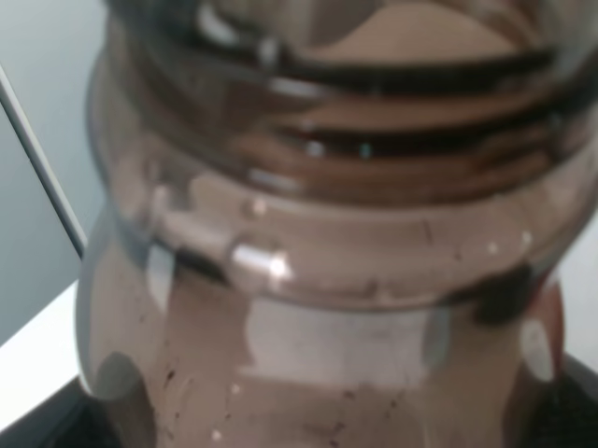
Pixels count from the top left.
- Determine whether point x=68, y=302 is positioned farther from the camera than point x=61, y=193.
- No
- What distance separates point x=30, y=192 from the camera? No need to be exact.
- About 375 mm
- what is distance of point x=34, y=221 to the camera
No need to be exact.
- About 389 mm
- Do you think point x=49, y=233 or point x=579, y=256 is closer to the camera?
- Point x=579, y=256
